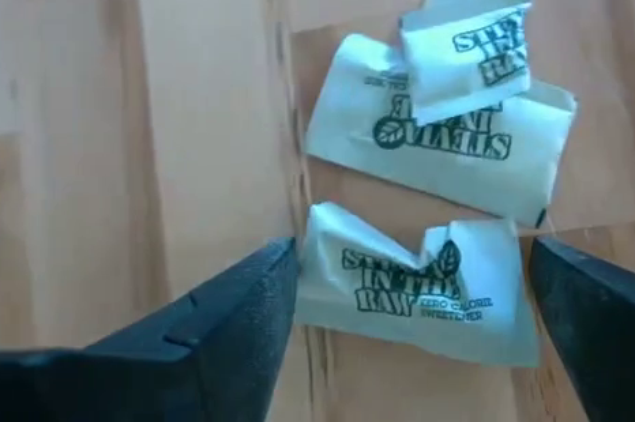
How far left or right should I steer the arm to line up with the small pale green-and-white wrinkly packet @ [436, 300] in mm? 2 millimetres to the right.
Find the distance between the small pale green-and-white wrinkly packet @ [436, 300] and the camera. [mm] 95 millimetres.
